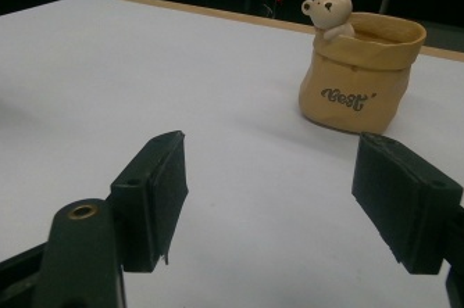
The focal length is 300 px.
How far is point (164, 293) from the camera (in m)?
0.149
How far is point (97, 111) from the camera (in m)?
0.279
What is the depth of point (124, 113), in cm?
27.6
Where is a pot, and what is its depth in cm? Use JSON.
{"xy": [359, 72], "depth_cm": 21.2}
